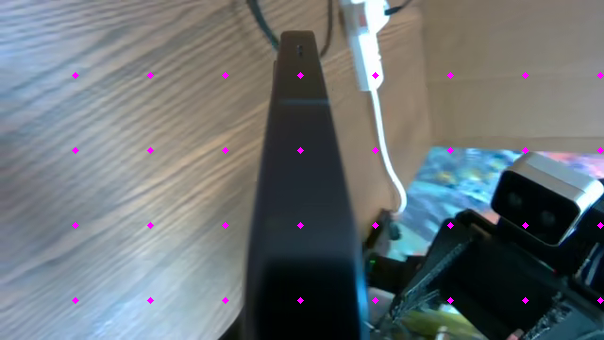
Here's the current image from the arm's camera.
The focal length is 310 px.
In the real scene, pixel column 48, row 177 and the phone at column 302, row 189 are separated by 24.4 cm, point to point.
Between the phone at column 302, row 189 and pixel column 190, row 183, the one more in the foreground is the phone at column 302, row 189.
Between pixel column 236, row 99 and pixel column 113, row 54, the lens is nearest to pixel column 113, row 54.
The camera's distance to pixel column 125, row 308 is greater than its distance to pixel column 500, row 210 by 6.5 cm.
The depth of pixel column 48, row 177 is 21.7 cm.
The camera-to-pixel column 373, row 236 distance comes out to 64.8 cm.
